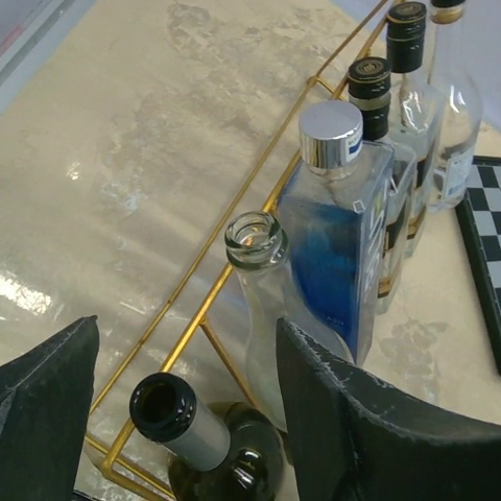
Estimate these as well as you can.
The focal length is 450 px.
From the lens, the blue bottle located at x=334, y=195 is about ten inches away.
Seen from the wrist camera, the blue bottle located at x=334, y=195 is offset from the fingertips by three inches to the right.
Relative to the end effector, the gold wine rack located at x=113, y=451 falls on the left.
From the lens, the gold wine rack is about eight inches away.
